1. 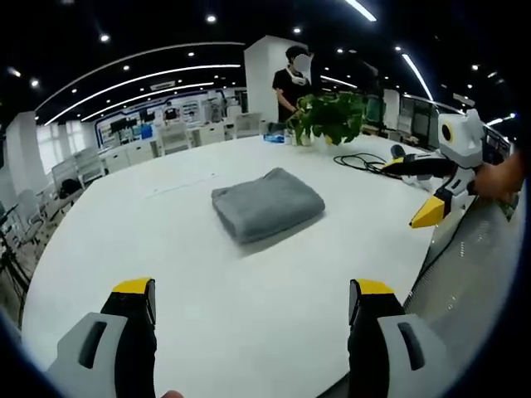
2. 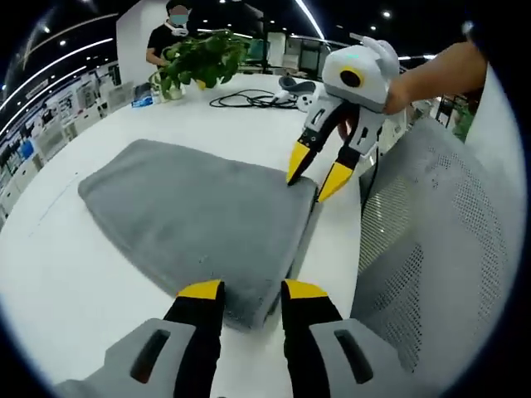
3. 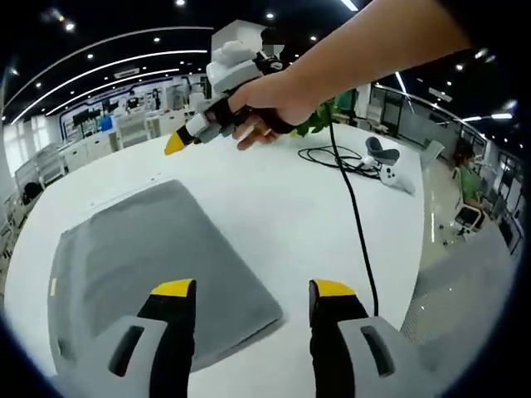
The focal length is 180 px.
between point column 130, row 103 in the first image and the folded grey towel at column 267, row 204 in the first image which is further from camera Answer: point column 130, row 103 in the first image
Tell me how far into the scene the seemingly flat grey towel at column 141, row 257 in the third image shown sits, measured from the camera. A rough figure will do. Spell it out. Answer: twenty-two centimetres
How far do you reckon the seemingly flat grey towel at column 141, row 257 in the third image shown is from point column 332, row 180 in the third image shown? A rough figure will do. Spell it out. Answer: forty-five centimetres
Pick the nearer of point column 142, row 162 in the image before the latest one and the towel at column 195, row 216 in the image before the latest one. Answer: the towel at column 195, row 216 in the image before the latest one
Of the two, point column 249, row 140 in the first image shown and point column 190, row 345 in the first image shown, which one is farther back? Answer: point column 249, row 140 in the first image shown
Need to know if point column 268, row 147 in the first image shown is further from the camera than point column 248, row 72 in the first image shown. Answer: nope
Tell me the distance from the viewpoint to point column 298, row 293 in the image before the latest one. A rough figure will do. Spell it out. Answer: nine centimetres
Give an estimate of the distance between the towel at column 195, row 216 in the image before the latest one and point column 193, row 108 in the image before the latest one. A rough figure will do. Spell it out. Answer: forty-seven centimetres
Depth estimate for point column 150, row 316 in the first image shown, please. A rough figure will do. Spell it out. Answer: seven centimetres
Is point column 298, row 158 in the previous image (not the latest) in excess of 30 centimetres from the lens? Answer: nope
